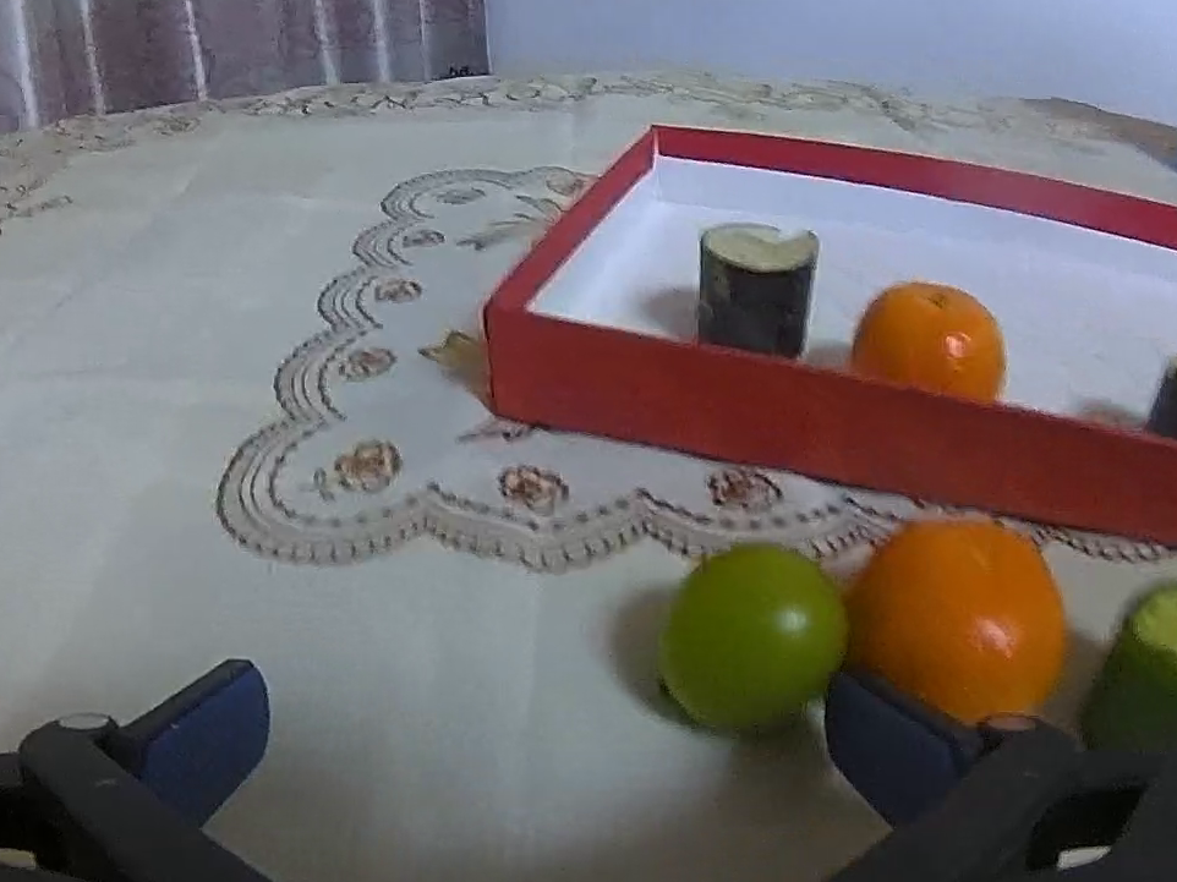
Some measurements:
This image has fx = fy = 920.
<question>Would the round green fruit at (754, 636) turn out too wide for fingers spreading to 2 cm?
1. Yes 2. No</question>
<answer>1</answer>
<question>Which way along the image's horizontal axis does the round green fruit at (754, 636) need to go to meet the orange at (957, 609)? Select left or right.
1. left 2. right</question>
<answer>2</answer>
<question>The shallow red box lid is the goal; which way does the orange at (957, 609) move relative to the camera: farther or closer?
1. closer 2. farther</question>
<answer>2</answer>
